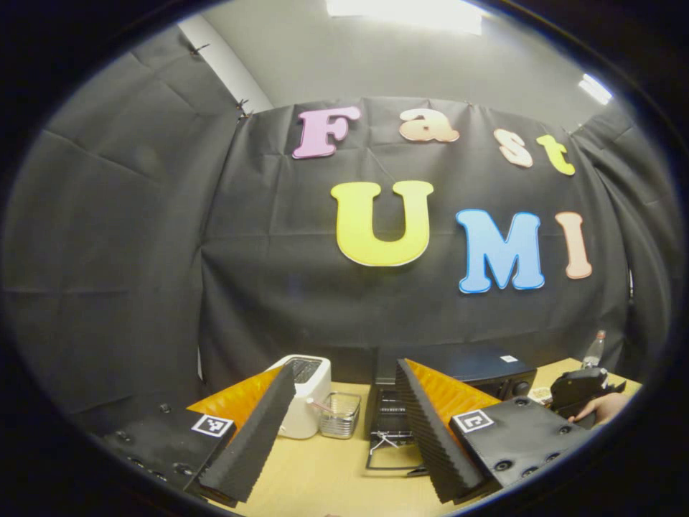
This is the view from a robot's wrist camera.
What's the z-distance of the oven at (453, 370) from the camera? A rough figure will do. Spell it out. thirty-eight centimetres
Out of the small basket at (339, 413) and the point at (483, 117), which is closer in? the small basket at (339, 413)
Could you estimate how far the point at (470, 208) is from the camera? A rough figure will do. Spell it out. seventy-two centimetres
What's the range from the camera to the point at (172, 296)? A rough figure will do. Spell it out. fifty-seven centimetres
